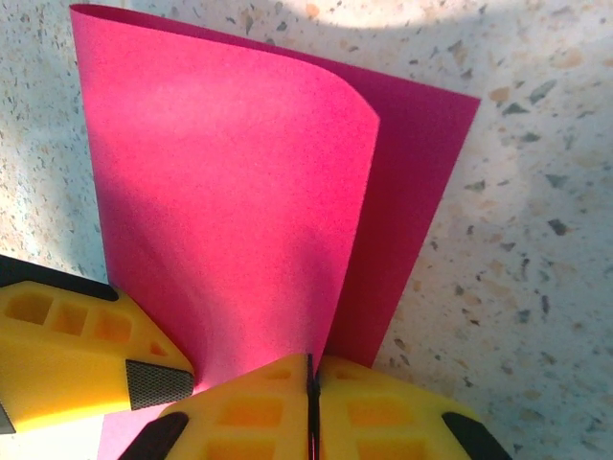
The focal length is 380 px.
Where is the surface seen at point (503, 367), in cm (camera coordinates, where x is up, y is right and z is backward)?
(-2.5, 3.6, -6.9)

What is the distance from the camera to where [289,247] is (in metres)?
0.087

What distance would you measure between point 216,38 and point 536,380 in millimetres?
95

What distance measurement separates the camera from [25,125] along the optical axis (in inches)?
5.89

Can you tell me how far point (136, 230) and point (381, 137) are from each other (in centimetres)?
8.2

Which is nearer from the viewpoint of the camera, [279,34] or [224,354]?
[279,34]

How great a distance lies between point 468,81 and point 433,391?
61 mm

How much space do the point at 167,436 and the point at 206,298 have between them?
54mm

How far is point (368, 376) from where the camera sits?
76 mm

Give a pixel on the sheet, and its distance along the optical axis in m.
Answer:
[220,211], 0.095 m

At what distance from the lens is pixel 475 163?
64mm

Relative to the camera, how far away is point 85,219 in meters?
0.141

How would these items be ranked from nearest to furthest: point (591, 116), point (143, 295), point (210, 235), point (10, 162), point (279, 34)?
point (591, 116), point (279, 34), point (210, 235), point (143, 295), point (10, 162)

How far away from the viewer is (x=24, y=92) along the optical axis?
14.4cm

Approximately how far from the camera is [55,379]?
0.109m

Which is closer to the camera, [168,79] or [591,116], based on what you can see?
[591,116]

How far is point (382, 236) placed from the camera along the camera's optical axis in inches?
2.94

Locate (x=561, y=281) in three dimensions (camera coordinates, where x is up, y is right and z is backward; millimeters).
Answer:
(-8, 42, -61)
